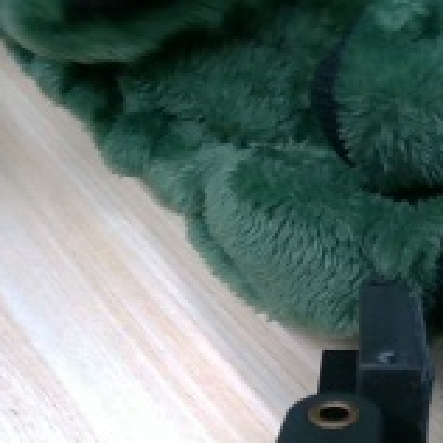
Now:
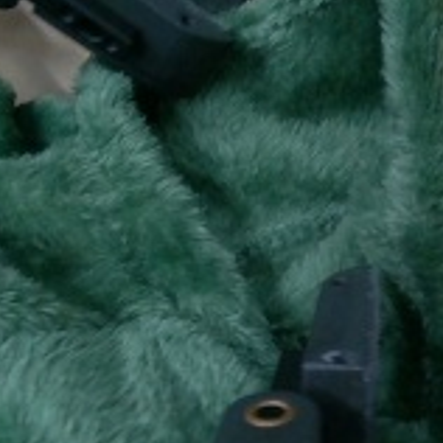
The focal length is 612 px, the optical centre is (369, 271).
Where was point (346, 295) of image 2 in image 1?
on the gripper
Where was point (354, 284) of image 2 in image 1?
on the gripper
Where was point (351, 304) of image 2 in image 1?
on the gripper
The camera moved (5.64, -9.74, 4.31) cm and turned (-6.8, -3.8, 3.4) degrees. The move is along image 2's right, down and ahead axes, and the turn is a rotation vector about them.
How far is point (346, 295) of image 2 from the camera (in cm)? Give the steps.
Match in image 1: it moves with the camera, so can't triangulate
Estimated depth ≈ 8.7 cm
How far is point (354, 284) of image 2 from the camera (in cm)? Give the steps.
Match in image 1: it moves with the camera, so can't triangulate
Estimated depth ≈ 9.0 cm
